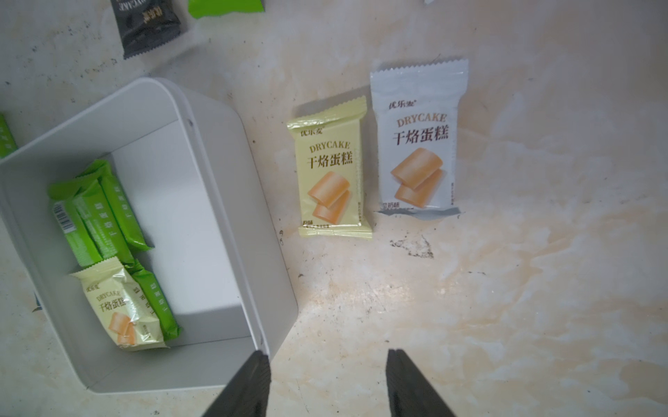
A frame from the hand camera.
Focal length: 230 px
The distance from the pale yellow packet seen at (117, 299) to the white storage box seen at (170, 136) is 5 inches.
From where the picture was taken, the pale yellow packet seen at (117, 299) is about 8 inches away.
